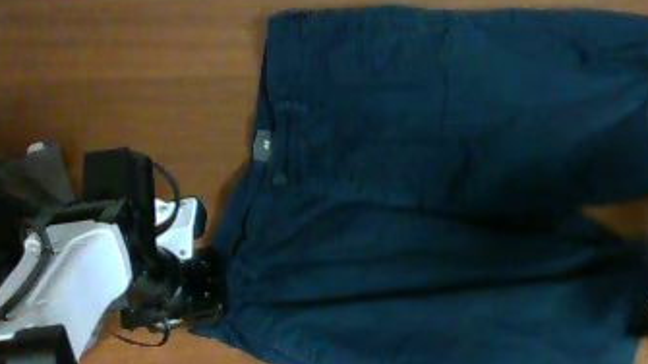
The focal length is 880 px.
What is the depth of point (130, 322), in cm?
84.3
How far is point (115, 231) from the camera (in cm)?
64.8
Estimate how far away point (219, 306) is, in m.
0.830
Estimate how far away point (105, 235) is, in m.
0.637
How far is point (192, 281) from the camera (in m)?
0.830
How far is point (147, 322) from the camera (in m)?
0.839
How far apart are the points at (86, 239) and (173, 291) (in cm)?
18.0
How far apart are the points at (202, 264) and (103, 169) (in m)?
0.139
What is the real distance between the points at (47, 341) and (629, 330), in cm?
56.6
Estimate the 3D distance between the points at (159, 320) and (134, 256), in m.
0.167
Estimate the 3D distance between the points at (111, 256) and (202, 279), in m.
0.205
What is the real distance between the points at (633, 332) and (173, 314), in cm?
44.2
